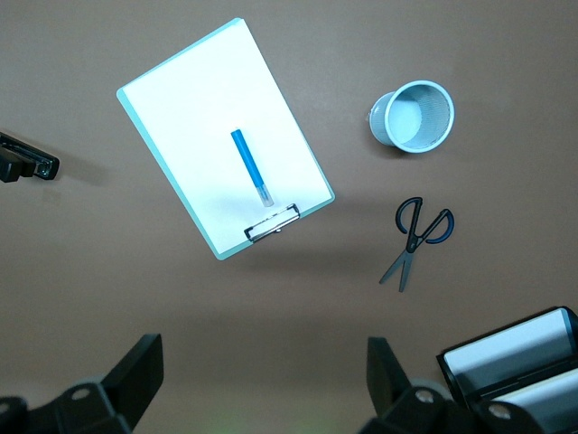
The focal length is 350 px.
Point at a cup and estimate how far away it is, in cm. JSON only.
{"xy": [410, 117], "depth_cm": 53.3}
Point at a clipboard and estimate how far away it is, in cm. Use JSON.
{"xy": [215, 89], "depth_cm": 52.8}
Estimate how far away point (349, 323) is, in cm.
61.4
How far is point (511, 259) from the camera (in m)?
0.59
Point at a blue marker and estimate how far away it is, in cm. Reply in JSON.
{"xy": [237, 136], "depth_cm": 52.9}
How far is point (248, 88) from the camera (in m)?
0.53
